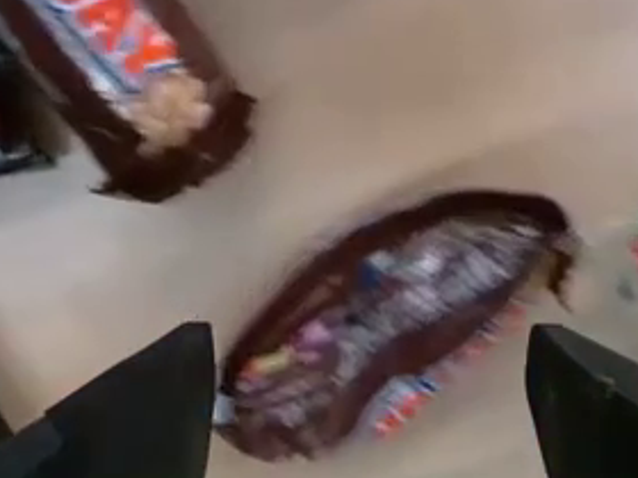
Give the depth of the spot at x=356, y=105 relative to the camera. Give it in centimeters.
16.4 centimeters
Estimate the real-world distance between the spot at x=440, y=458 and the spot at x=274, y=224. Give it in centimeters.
8.2 centimeters
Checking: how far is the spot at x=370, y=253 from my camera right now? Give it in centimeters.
16.6 centimeters
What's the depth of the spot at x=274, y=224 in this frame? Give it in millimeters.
175 millimeters
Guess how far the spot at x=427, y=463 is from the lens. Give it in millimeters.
202 millimeters
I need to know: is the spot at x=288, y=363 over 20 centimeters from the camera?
no
